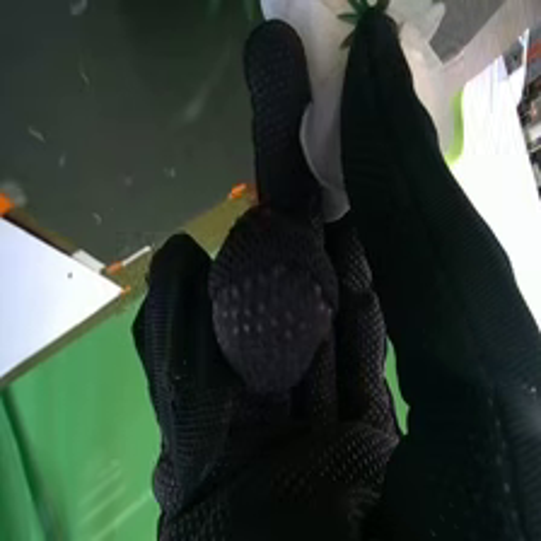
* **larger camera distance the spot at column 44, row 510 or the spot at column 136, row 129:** The spot at column 44, row 510
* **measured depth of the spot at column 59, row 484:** 1054 mm
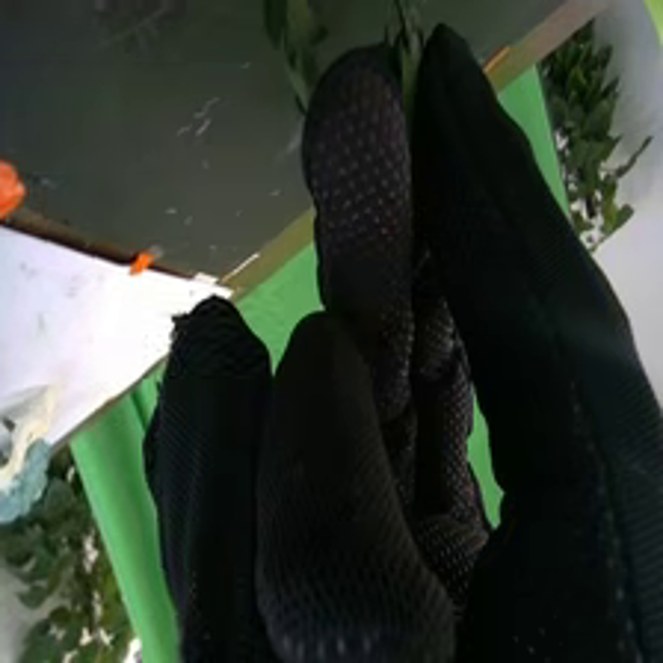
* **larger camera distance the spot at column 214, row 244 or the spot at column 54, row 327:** The spot at column 214, row 244
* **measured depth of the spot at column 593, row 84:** 2471 mm
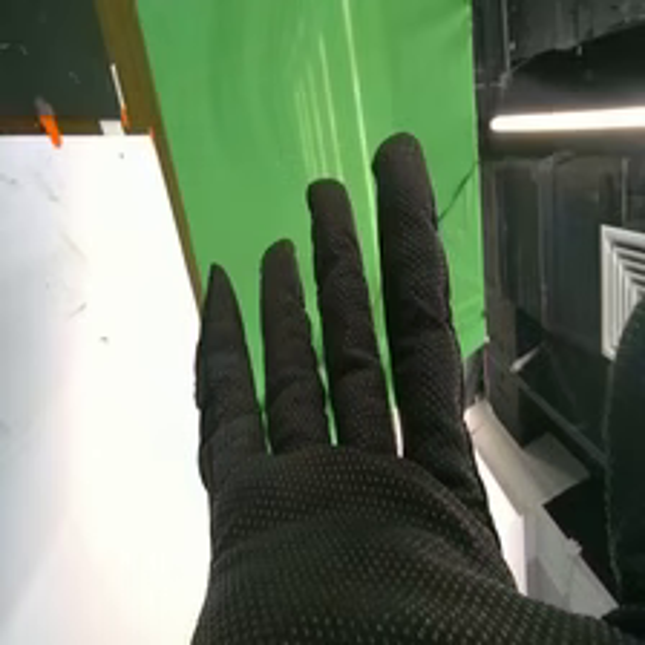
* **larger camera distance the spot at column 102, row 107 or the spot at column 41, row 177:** The spot at column 102, row 107
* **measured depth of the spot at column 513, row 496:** 3070 mm
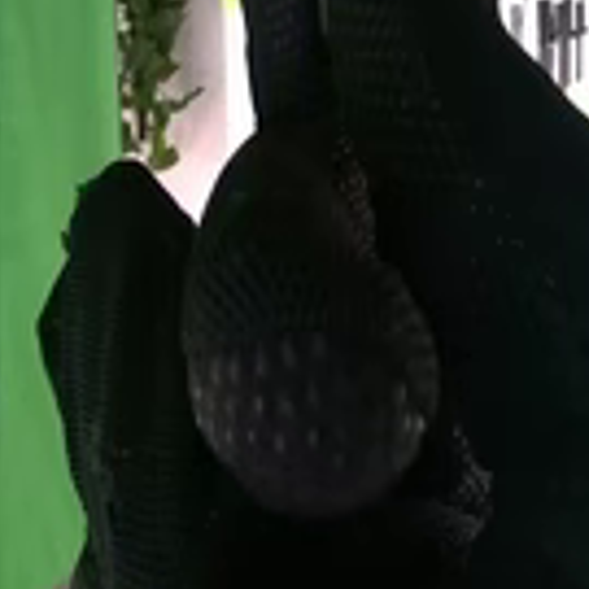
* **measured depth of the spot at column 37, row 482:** 1339 mm
